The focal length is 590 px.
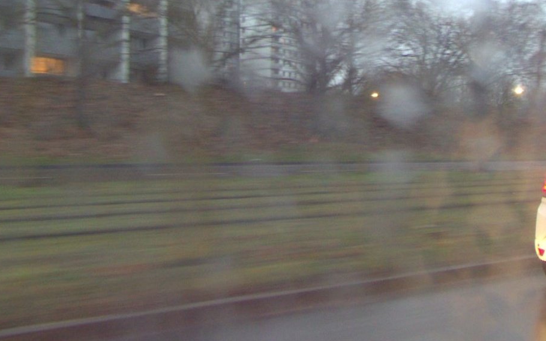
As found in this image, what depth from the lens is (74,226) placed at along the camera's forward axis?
309 inches

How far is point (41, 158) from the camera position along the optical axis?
21.4 metres

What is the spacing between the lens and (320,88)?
3619 centimetres

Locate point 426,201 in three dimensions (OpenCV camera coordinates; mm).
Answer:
(2869, 537, 11083)

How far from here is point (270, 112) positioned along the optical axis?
3133 cm

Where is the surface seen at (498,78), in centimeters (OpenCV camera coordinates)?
(1467, -576, 3809)

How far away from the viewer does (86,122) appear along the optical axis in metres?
25.0

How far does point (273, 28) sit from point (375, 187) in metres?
24.4

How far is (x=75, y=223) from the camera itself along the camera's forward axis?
807 centimetres

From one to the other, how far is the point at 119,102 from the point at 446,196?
19.3 metres

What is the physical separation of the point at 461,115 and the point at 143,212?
33.5 meters

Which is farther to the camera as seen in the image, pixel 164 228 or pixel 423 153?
pixel 423 153

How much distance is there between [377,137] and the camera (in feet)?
107

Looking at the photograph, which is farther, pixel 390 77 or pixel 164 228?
pixel 390 77

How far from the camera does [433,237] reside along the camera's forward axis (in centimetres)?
691

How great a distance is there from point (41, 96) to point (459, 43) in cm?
2872

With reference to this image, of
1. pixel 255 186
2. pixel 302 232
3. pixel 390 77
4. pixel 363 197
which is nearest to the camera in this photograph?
pixel 302 232

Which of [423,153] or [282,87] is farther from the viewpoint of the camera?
[282,87]

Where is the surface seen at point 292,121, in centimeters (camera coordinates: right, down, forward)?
(102, -254, 3124)

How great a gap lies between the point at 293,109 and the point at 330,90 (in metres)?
5.74

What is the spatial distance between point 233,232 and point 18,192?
670 centimetres

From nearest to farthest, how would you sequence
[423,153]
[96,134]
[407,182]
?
[407,182] → [96,134] → [423,153]

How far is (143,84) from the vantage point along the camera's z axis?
30.1 meters
